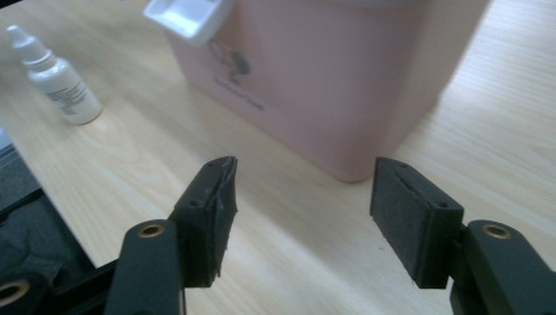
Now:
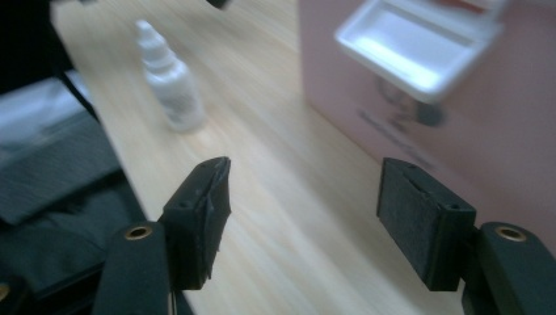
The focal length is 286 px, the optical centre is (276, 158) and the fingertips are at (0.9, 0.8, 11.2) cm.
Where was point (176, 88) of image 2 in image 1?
[61, 83]
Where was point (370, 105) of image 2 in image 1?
[216, 70]
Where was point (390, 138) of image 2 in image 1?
[235, 93]
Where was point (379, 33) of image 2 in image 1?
[176, 6]
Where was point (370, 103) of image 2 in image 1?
[215, 68]
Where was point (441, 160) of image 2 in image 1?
[265, 101]
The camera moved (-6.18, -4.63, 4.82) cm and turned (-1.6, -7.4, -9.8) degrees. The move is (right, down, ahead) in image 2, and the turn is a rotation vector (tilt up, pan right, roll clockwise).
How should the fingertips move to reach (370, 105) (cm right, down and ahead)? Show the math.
In image 1: (216, 70)
Lens distortion: small
With the camera's turn undone = (216, 70) rotated by (1.6, 7.4, 9.8) degrees = (270, 57)
Disparity in x = 270 - 370 = -100 px
Pixels from centre = 270 - 276 = -6 px
Depth = (focal length * move right - pixels from centre * move ahead) / disparity = (286 * (-6.18) - (-6) * 4.82) / (-100) = (-1767.48 - (-28.92)) / (-100) = -1738.56 / (-100) = 17.4 cm
Right of the camera = (x - centre x) * depth / focal length = (370 - 276) * 17.4 / 286 = 5.7 cm
Down from the camera = (y - centre y) * depth / focal length = (105 - 158) * 17.4 / 286 = -3.2 cm
Offset = (right, down, depth) - fingertips = (5.7, -3.2, 17.4) - (0.9, 0.8, 11.2) = (4.8, -4.0, 6.2) cm
Between the fingers? no
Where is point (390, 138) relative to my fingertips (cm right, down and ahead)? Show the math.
In image 1: (235, 93)
Lens distortion: small
With the camera's turn undone = (235, 93) rotated by (1.6, 7.4, 9.8) degrees = (284, 82)
Disparity in x = 284 - 390 = -106 px
Pixels from centre = 284 - 276 = 8 px
Depth = (focal length * move right - pixels from centre * move ahead) / disparity = (286 * (-6.18) - 8 * 4.82) / (-106) = (-1767.48 - 38.56) / (-106) = -1806.04 / (-106) = 17.0 cm
Right of the camera = (x - centre x) * depth / focal length = (390 - 276) * 17.0 / 286 = 6.8 cm
Down from the camera = (y - centre y) * depth / focal length = (138 - 158) * 17.0 / 286 = -1.2 cm
Offset = (right, down, depth) - fingertips = (6.8, -1.2, 17.0) - (0.9, 0.8, 11.2) = (5.9, -2.0, 5.8) cm
Between the fingers? no
